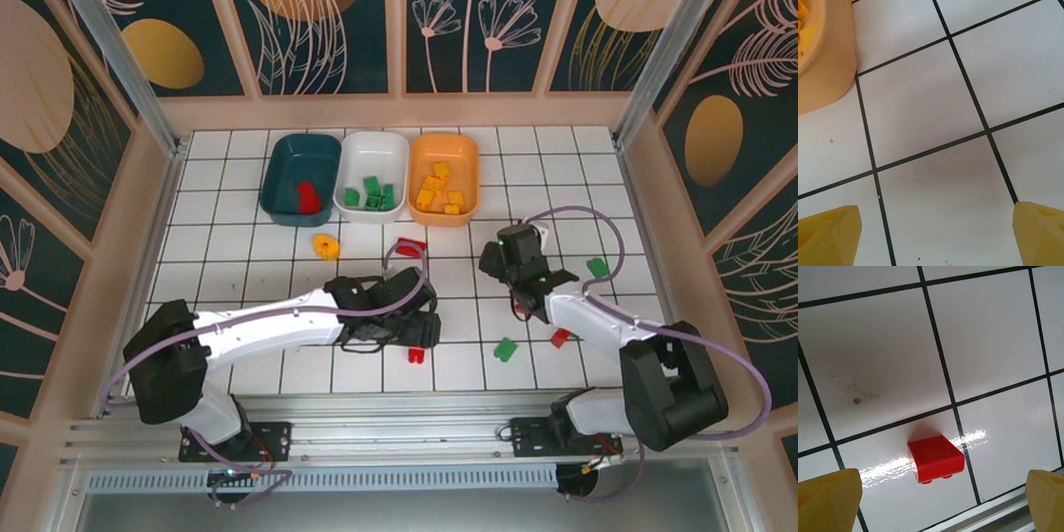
[request] How much approach distance remains between the fingertips and the red lego seen at (935, 458)?
[reply] roughly 1.9 in
[request] How far left/right must the TCP travel to sit in line with the red lego seen at (935, 458)?
[reply] 0.2 in to the left
